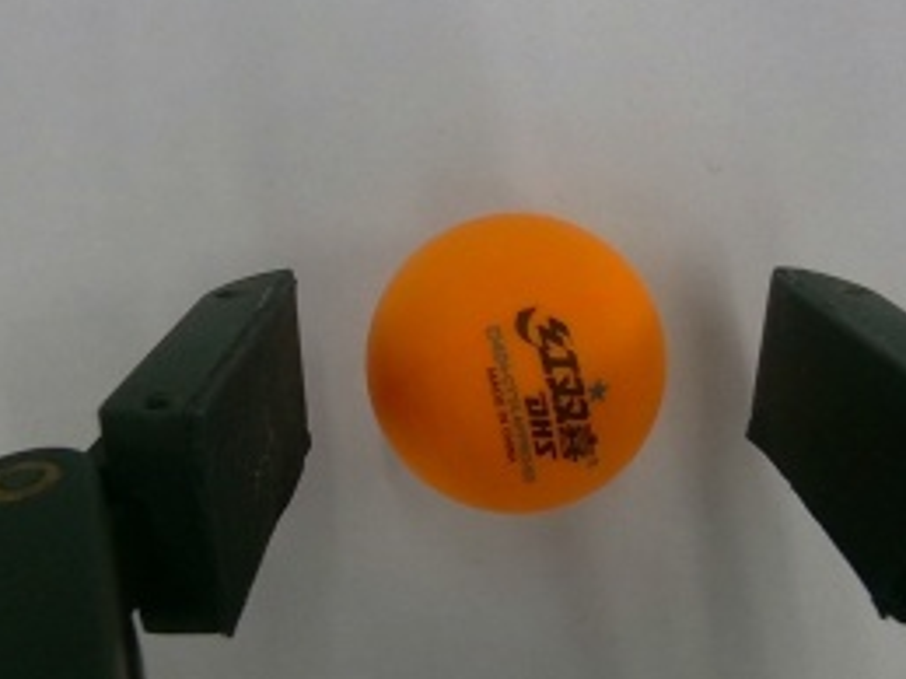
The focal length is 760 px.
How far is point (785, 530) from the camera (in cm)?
12.1
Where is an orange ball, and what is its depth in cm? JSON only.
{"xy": [519, 334], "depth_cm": 8.6}
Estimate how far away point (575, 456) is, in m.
0.089
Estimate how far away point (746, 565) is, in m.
0.122
